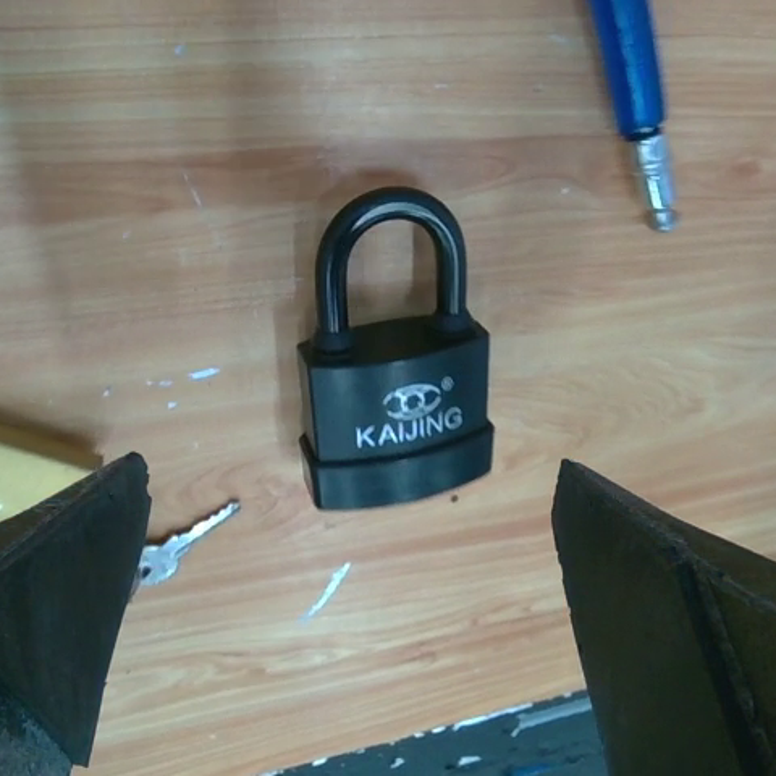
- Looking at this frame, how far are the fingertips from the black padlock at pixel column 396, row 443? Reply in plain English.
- 49 mm from the fingertips.
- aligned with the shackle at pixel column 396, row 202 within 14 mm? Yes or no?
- no
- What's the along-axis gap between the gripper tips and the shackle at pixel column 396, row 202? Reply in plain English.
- I'd say 66 mm.
